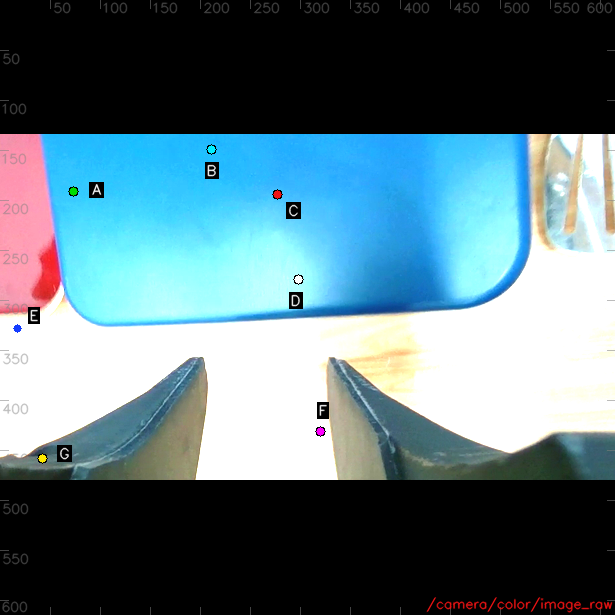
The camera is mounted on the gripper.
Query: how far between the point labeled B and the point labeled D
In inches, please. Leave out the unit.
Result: 2.3
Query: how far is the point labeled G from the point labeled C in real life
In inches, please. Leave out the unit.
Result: 4.5
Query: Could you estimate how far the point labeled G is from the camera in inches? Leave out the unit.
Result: 2.5
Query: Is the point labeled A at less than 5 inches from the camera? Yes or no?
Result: No
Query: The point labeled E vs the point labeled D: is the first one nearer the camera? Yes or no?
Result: No
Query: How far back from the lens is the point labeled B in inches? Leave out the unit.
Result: 6.2
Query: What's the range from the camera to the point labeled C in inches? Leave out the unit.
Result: 6.0
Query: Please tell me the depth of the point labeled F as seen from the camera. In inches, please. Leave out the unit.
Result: 8.5
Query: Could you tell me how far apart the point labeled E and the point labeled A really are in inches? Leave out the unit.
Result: 5.5
